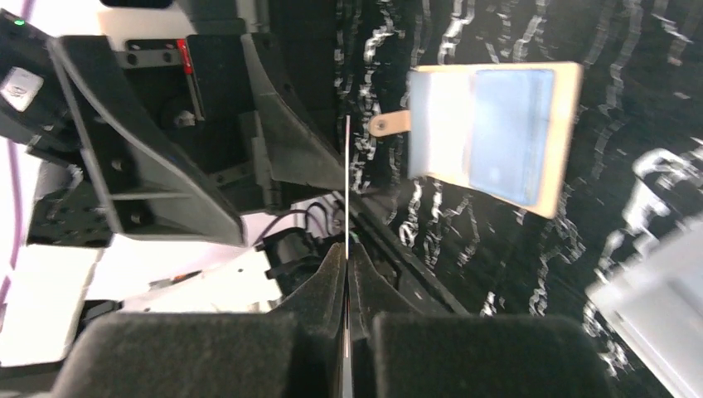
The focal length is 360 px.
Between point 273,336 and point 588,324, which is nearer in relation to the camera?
point 273,336

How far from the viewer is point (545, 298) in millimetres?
278

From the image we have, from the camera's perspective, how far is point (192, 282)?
0.466 m

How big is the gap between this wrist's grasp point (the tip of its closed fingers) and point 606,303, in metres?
0.116

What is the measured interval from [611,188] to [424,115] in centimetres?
17.5

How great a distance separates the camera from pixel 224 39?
22.9cm

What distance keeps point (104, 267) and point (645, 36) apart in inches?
31.54

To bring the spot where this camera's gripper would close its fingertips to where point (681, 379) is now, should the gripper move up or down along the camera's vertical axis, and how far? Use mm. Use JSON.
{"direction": "down", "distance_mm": 64}

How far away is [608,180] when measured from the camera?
0.719ft

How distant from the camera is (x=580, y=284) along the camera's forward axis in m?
0.250

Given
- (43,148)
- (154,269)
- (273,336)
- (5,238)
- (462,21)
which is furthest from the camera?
(154,269)

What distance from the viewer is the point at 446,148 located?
1.067 ft

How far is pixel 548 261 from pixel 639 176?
0.296ft

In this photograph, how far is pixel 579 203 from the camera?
0.239 meters

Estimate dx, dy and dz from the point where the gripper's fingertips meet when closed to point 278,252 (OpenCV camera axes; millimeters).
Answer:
(-98, 48, 336)

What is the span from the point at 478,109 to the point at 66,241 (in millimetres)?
348

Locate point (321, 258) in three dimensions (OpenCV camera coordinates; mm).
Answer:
(-43, 77, 498)

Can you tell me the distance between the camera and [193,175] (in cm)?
16.3

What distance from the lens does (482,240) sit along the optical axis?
0.327 meters

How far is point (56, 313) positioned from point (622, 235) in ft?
1.568

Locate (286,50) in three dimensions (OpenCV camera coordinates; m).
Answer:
(-0.085, -0.195, 0.461)

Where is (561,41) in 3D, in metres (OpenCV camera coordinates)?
(0.134, -0.103, 0.228)

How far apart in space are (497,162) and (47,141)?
31.8 centimetres

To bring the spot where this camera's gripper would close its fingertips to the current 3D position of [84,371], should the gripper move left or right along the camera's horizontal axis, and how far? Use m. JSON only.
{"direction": "left", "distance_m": 0.021}

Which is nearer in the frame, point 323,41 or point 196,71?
point 196,71

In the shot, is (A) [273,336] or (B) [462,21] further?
(B) [462,21]

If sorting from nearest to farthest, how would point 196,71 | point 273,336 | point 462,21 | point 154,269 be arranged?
point 273,336, point 196,71, point 462,21, point 154,269
